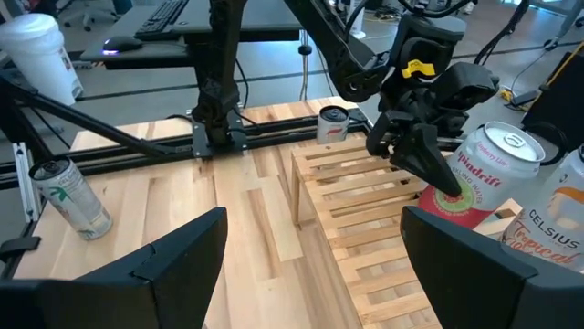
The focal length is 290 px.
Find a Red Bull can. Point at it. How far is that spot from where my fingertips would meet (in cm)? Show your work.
Where the fingertips would meet: pixel (317, 217), depth ≈ 10.9 cm
Red Bull can: pixel (333, 115), depth ≈ 54.6 cm
Ahead = object depth - fingertip depth = 54.6 - 10.9 = 43.7 cm
Right of the fingertips ≈ 7.2 cm
Down from the fingertips ≈ -11.4 cm
Straight-line distance = √(ahead² + right² + down²) = √(43.7² + 7.2² + (-11.4)²) = 45.7 cm
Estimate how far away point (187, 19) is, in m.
0.983
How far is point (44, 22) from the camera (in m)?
2.171
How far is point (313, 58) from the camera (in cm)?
318.2
